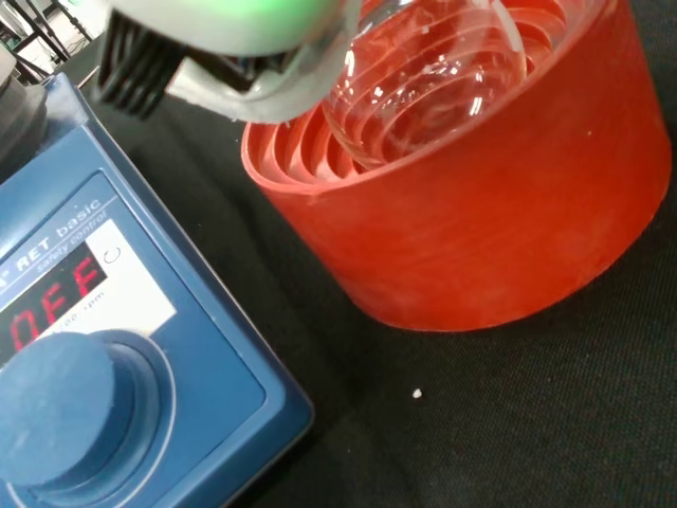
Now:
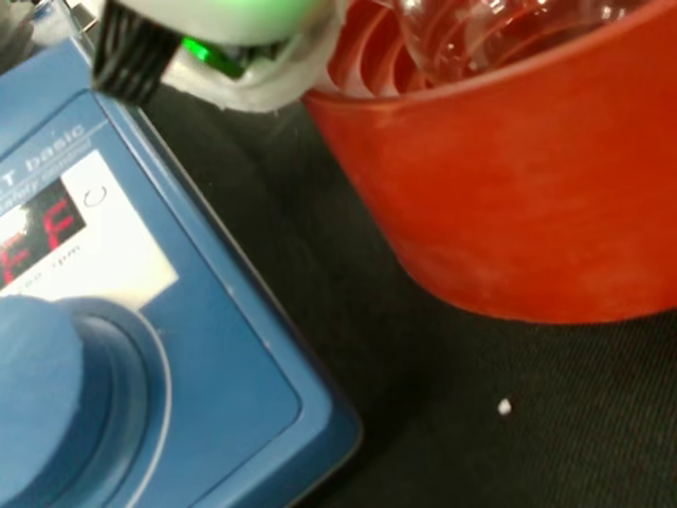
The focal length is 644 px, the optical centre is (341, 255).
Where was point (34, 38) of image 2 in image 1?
[47, 116]
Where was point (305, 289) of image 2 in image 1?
[277, 316]
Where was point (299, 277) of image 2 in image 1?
[273, 307]
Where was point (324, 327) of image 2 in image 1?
[292, 345]
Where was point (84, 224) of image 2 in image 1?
[105, 276]
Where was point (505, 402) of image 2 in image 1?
[418, 391]
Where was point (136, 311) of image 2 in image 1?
[148, 337]
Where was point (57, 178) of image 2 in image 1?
[82, 241]
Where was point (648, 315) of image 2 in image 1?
[516, 322]
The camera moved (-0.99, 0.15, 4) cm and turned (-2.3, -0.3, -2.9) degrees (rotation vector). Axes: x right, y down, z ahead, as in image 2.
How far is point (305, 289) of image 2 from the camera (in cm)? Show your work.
Same point in image 1: (277, 316)
Lens distortion: small
With the camera's turn undone = (277, 316) rotated by (2.3, 0.3, 2.9) degrees = (278, 287)
Parallax in x = 278 - 305 = -27 px
Pixels from centre = 278 - 341 = -63 px
Depth = (focal length * move right - pixels from centre * move ahead) / parallax = (644 * (-0.99) - (-63) * 4) / (-27) = (-637.56 - (-252)) / (-27) = -385.56 / (-27) = 14.3 cm
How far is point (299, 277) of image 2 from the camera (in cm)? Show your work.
Same point in image 1: (273, 307)
Lens distortion: small
With the camera's turn undone = (273, 307) rotated by (2.3, 0.3, 2.9) degrees = (275, 278)
Parallax in x = 275 - 299 = -24 px
Pixels from centre = 275 - 341 = -66 px
Depth = (focal length * move right - pixels from centre * move ahead) / parallax = (644 * (-0.99) - (-66) * 4) / (-24) = (-637.56 - (-264)) / (-24) = -373.56 / (-24) = 15.6 cm
